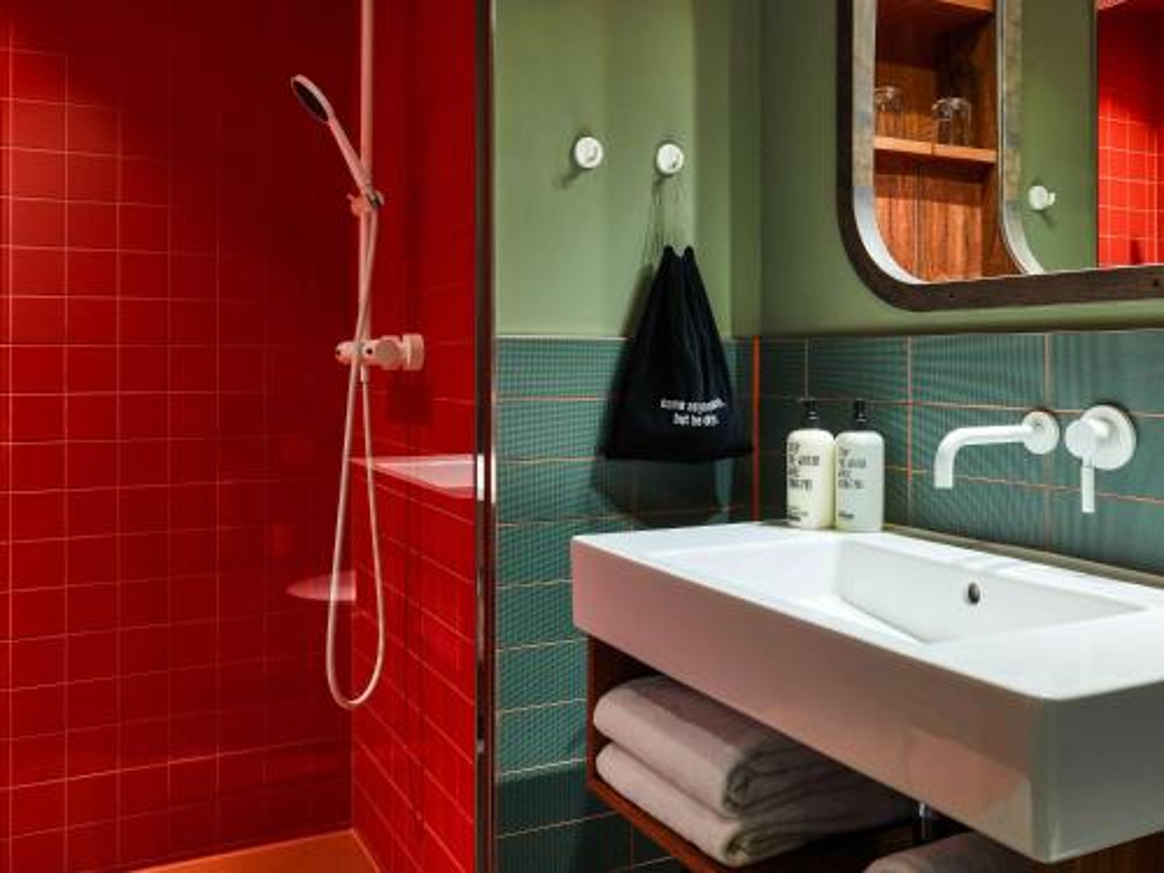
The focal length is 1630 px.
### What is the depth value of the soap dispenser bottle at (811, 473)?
2.28 meters.

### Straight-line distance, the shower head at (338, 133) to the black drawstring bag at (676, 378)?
0.77 meters.

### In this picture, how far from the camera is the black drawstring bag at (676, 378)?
2.38 meters.

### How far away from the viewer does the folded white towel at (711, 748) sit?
1.92 meters.

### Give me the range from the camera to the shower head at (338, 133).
2.73 meters.

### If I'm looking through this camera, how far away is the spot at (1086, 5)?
2.07 meters.

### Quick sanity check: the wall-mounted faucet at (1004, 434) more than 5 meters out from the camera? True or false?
False.

